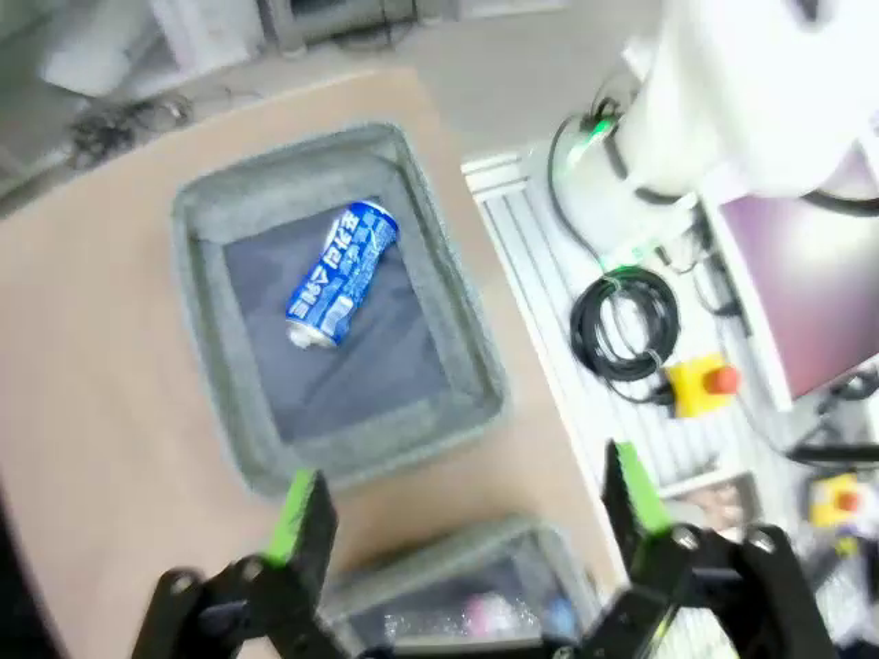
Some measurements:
**How wide is the blue can at pixel [341, 272], for grasping purposes? Give it in millimetres. Reply in plain English.**
roughly 50 mm

**What is the distance between the camera and the blue can at pixel [341, 272]? Give it in millimetres. Reply in plain English.**
Roughly 417 mm.

**How long is the blue can at pixel [341, 272], as best you can tell? Give it in millimetres. Reply in plain English.**
Around 140 mm, longest side.

